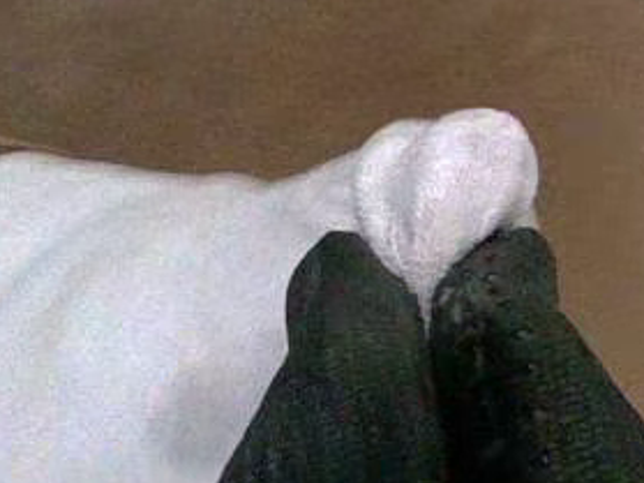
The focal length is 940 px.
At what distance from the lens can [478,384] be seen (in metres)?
0.073

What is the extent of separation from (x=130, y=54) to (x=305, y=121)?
0.358 ft

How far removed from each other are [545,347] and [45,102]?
47.6cm

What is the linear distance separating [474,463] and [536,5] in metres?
0.530

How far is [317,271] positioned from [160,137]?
1.368 ft

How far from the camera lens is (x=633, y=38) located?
557 millimetres

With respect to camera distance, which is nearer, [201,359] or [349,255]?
[349,255]

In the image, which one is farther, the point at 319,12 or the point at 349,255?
the point at 319,12

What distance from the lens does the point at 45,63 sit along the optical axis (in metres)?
0.523

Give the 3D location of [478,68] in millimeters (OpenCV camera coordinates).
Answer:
(89, -99, 527)

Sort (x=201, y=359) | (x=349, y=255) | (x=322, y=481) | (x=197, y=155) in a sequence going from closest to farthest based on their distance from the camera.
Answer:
(x=322, y=481) < (x=349, y=255) < (x=201, y=359) < (x=197, y=155)

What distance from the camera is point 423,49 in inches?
20.91

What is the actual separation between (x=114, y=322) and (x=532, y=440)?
0.319 ft

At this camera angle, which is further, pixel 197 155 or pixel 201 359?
pixel 197 155

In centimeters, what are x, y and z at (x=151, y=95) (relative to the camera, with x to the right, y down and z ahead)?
(-9.3, -7.9, 50.7)

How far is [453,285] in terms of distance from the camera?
0.086 meters

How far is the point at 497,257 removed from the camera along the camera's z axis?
8.9cm

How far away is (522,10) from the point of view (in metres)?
0.557

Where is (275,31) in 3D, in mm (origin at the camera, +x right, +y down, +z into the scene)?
(-26, -120, 532)

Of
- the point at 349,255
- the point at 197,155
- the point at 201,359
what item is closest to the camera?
the point at 349,255

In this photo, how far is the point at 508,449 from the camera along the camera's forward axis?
0.067 meters

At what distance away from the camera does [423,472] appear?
0.063 metres

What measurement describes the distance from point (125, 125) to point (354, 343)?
0.442 metres
